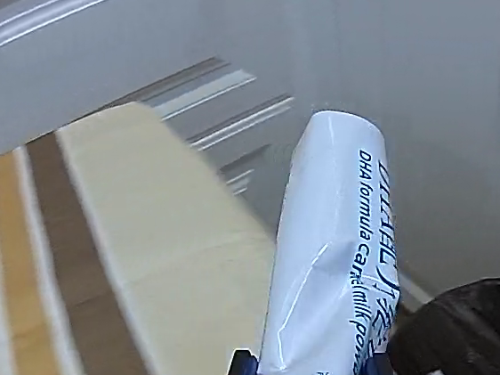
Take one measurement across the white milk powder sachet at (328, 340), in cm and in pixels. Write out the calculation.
Actual span: about 2.8 cm
Edges: (264, 338), (385, 343)
Span in the image = sqrt((385 - 264)^2 + (343 - 338)^2) = 121 px
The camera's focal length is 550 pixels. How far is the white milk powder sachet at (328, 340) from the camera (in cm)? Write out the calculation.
Distance = focal length * actual span / span in the image = 550 * 2.8 / 121 = 12.7 cm
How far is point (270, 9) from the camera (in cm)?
63.6
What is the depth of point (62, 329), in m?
0.24
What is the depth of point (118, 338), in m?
0.23
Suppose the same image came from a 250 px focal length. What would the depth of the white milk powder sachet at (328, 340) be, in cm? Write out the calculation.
Distance = focal length * actual span / span in the image = 250 * 2.8 / 121 = 5.8 cm
